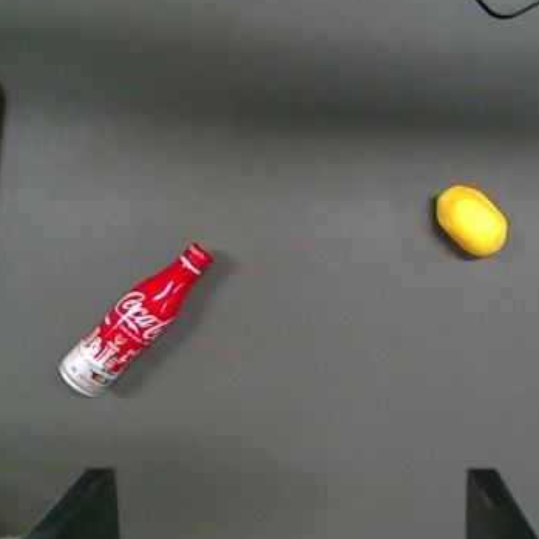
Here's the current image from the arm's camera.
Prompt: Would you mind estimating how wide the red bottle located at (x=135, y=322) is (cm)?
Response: About 5.2 cm.

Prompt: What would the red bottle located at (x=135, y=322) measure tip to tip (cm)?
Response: About 19.8 cm.

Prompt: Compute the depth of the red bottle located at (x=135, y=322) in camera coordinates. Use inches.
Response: About 23.0 in.

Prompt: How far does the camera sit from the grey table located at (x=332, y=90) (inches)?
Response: About 25.3 in.

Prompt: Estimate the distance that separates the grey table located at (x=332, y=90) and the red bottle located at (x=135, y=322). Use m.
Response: About 0.320 m.

